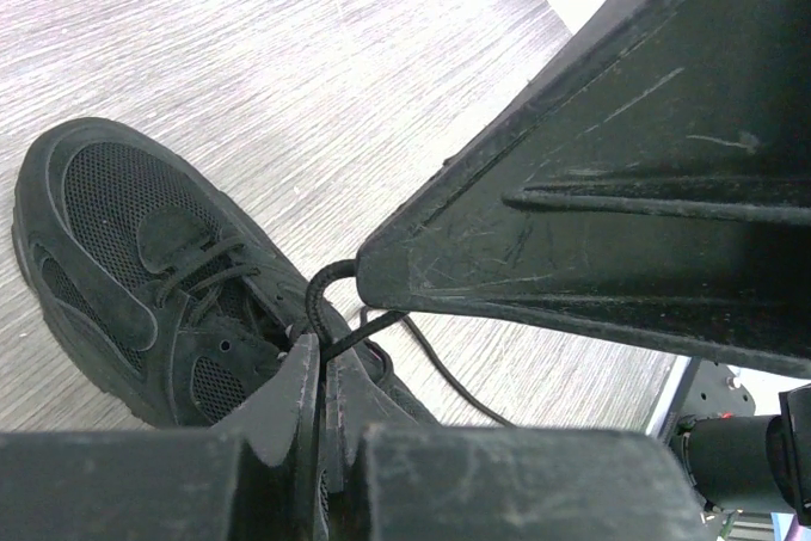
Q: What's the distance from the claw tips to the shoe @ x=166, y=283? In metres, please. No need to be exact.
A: approx 0.07 meters
